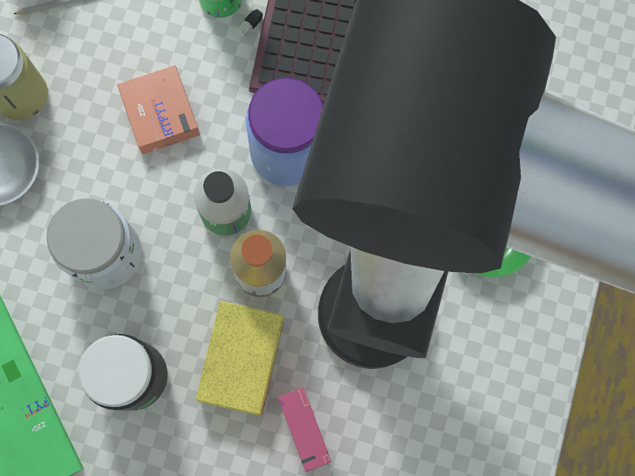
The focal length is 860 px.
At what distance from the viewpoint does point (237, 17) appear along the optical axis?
1.023 m

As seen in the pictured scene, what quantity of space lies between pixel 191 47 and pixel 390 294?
537 millimetres

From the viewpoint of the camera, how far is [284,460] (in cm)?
91.9

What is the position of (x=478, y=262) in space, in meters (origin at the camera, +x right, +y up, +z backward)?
(0.068, -0.011, -0.363)

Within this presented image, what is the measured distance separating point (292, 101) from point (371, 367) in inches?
11.62

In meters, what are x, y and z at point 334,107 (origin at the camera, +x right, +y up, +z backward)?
(0.007, 0.054, -0.351)

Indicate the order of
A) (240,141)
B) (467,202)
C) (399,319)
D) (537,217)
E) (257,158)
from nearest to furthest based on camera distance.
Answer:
1. (467,202)
2. (537,217)
3. (399,319)
4. (257,158)
5. (240,141)

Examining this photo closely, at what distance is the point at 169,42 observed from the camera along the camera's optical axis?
1.013 meters

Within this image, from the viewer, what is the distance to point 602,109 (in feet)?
3.330

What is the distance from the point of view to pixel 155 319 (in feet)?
3.103

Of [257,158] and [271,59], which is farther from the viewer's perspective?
[271,59]

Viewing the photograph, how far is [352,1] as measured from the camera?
39.92 inches

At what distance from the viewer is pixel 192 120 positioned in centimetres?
96.6

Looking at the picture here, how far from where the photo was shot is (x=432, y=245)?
356 mm

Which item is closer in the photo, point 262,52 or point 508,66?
point 508,66

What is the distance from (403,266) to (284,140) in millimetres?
394

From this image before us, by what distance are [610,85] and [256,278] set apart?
496mm
